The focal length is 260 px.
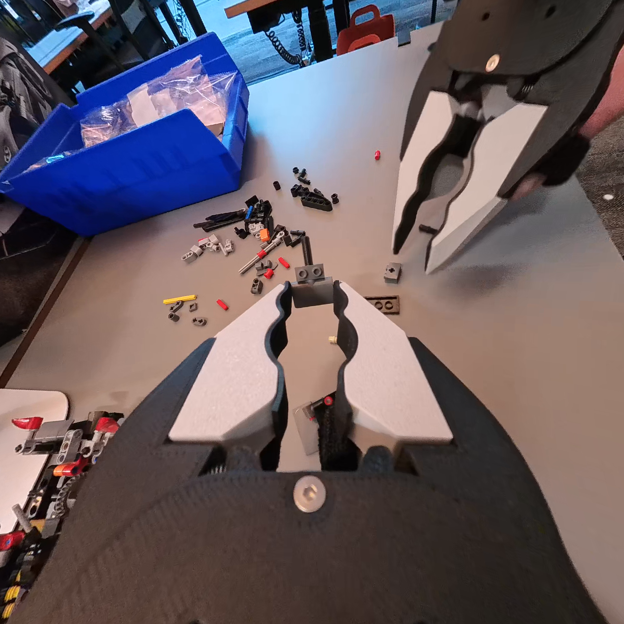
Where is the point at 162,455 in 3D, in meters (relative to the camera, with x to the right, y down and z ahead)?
(-0.034, 0.032, 0.059)

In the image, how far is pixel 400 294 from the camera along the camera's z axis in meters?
0.216

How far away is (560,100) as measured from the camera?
4.65 inches

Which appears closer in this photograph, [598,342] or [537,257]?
[598,342]

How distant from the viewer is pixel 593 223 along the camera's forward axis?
198mm

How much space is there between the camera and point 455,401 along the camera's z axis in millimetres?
71

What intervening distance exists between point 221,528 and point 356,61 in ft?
1.921

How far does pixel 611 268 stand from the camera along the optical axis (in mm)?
181

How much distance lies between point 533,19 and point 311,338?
0.692 ft

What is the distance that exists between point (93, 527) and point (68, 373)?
32.1cm

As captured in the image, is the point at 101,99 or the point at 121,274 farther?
the point at 101,99

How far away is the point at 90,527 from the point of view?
48mm

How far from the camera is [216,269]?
11.44 inches

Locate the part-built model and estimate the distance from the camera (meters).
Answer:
[60, 449], 0.196 meters

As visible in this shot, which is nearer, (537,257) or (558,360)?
(558,360)

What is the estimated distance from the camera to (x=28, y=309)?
341mm

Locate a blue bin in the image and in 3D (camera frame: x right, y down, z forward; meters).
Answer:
(128, 162), at (-0.209, -0.171, 0.298)

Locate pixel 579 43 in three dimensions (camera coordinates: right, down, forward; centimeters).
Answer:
(11.1, -11.2, 10.9)

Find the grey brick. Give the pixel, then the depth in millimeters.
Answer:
(393, 272), 222 millimeters
